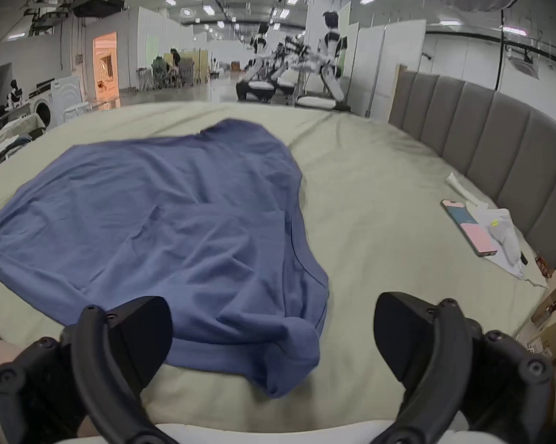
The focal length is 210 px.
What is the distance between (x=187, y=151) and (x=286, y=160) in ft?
0.68

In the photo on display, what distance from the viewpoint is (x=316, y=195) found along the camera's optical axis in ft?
1.05

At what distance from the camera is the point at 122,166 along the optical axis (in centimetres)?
32.1

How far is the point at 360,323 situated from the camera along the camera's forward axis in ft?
0.55

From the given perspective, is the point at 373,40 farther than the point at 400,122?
Yes

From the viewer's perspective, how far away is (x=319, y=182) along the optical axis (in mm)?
351

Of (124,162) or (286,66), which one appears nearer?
(124,162)

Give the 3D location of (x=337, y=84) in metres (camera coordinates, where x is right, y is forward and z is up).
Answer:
(0.780, 2.172, 1.740)

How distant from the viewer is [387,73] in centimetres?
226.0

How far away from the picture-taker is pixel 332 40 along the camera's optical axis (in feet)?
5.53

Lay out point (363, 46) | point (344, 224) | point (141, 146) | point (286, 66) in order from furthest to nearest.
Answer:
point (286, 66) > point (363, 46) > point (141, 146) > point (344, 224)

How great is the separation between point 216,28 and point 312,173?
847.7cm

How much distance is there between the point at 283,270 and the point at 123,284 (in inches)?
6.28

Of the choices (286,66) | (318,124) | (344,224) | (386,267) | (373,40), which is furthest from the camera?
(286,66)

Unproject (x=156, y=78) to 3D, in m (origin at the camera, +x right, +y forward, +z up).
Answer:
(-3.957, 4.806, 4.605)

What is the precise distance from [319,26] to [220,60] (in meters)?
3.83

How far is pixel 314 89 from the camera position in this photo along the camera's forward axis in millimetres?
4818

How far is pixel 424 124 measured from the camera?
71.9cm

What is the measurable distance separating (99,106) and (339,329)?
21.655 feet

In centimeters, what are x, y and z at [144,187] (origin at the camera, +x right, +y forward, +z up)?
(-20.9, 27.7, 5.0)

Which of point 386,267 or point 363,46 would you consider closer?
point 386,267

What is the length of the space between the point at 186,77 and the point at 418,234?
7.43 meters

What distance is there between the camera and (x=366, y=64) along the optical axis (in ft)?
9.05
